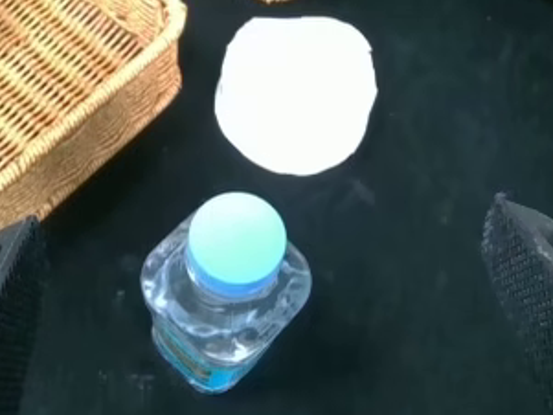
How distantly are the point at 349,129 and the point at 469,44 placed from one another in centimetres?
13.5

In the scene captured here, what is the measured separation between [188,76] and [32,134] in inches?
4.37

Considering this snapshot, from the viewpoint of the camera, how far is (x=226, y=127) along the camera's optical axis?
0.381m

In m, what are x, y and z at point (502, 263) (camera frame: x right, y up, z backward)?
(0.044, -0.011, -0.121)

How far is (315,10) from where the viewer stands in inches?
17.30

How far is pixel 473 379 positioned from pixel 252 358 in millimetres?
170

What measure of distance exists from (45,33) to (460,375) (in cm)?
33.3

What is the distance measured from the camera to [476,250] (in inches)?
15.17

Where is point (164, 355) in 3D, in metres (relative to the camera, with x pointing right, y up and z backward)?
(-0.063, -0.083, -0.322)

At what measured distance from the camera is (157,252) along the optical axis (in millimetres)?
222

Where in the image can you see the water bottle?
[228,294]

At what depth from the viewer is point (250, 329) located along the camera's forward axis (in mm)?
215

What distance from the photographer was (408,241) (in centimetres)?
37.9

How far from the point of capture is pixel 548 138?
429mm

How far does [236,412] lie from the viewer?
32.1 centimetres

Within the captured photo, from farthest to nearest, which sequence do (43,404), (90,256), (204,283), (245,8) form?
(245,8)
(90,256)
(43,404)
(204,283)

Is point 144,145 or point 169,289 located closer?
point 169,289

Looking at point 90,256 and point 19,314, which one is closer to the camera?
point 19,314
